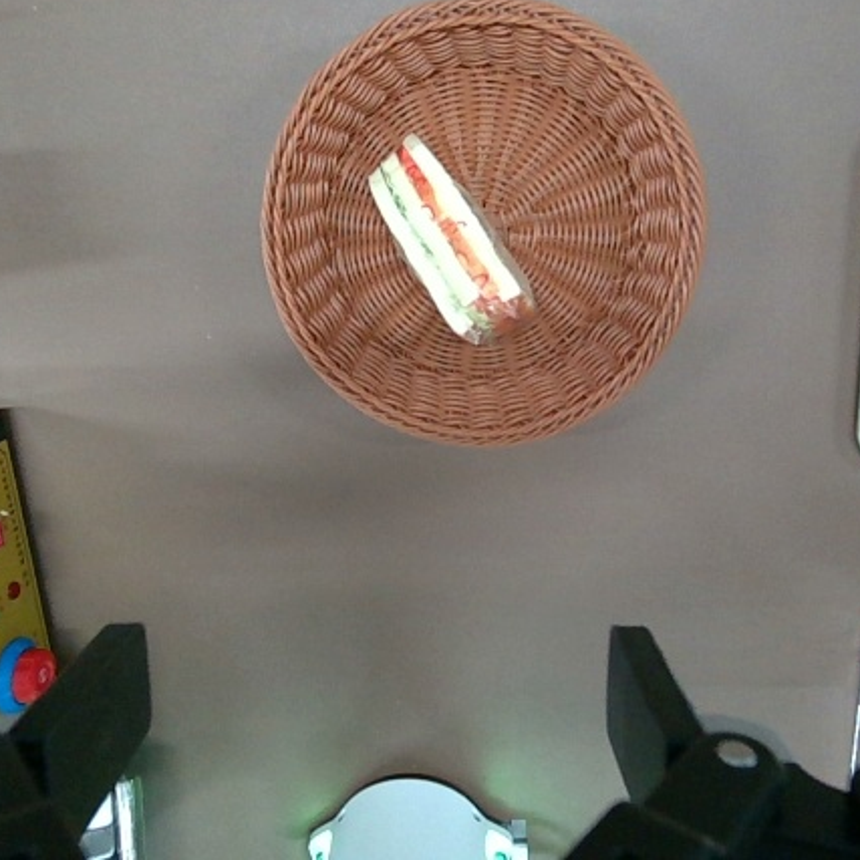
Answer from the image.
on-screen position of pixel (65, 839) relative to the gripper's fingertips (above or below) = below
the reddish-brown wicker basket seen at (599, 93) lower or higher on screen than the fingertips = higher
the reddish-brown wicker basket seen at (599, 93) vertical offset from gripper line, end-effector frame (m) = up by 0.18
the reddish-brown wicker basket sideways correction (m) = right by 0.12
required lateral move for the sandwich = right
